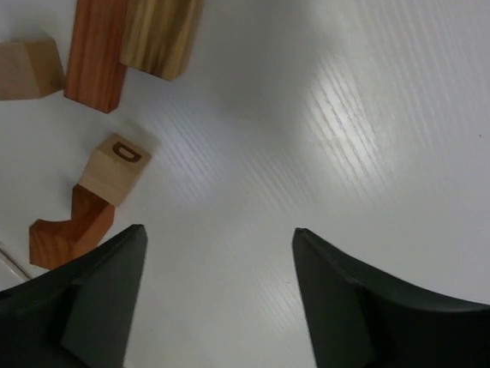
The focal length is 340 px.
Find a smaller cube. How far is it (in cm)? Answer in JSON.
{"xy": [23, 70], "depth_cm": 18.1}
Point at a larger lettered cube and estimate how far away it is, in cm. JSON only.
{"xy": [116, 163], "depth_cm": 20.1}
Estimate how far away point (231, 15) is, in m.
0.18
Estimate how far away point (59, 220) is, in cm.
26.2
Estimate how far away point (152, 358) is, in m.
0.33
